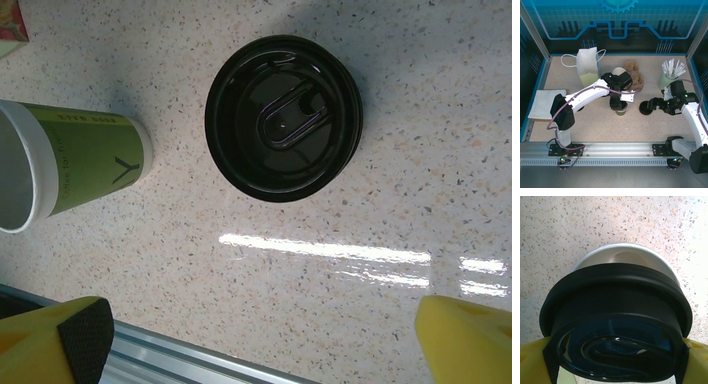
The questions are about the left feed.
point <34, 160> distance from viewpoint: 18 centimetres
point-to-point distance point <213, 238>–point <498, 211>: 20 centimetres
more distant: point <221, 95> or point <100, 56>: point <100, 56>
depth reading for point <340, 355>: 24 centimetres
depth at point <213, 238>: 27 centimetres
